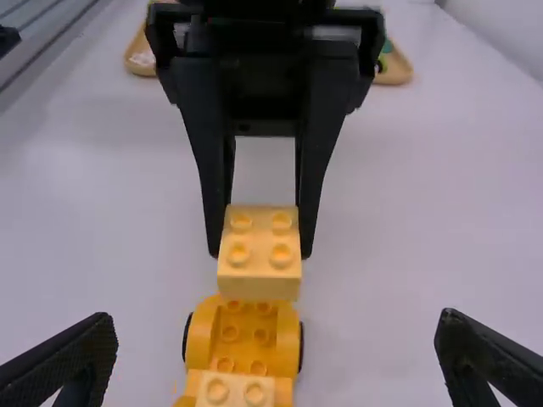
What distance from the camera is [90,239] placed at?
238 millimetres

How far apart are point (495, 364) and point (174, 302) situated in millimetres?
179

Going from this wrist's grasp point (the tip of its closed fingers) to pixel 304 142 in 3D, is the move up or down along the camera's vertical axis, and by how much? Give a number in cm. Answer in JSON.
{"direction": "up", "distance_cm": 6.1}

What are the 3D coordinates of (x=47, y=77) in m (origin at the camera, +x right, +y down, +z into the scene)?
(-0.270, -0.156, 0.396)

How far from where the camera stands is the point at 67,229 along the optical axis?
0.797ft

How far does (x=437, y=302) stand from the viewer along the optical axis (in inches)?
8.61

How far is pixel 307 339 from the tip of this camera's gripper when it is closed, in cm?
11.3

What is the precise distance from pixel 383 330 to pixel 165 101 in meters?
0.320

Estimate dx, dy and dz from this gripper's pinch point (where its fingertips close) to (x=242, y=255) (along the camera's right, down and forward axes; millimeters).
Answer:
(-13, -16, 36)

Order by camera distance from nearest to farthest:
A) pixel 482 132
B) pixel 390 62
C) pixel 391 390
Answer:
1. pixel 391 390
2. pixel 482 132
3. pixel 390 62

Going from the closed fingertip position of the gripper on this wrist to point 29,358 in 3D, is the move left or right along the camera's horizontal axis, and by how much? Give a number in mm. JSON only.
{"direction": "left", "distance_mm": 50}

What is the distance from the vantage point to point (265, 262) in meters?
0.130

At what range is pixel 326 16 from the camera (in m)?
0.141

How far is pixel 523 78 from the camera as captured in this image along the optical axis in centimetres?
47.9

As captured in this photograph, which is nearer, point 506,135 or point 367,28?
point 367,28

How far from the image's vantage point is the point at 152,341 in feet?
0.627

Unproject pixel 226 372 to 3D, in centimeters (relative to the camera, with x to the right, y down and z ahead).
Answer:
(-2.2, 7.9, 15.7)

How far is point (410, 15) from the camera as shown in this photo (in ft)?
2.154

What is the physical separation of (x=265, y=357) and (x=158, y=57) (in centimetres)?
15.1

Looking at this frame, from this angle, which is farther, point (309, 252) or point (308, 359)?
point (308, 359)

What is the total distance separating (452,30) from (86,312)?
0.723 metres

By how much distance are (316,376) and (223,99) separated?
0.499ft

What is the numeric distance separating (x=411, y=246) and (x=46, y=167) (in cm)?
31.2

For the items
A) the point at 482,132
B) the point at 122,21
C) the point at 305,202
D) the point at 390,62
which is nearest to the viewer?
the point at 305,202

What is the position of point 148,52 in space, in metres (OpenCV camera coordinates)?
(-0.161, -0.202, 0.428)

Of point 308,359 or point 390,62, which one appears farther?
point 390,62

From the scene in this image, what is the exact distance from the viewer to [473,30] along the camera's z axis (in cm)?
63.4
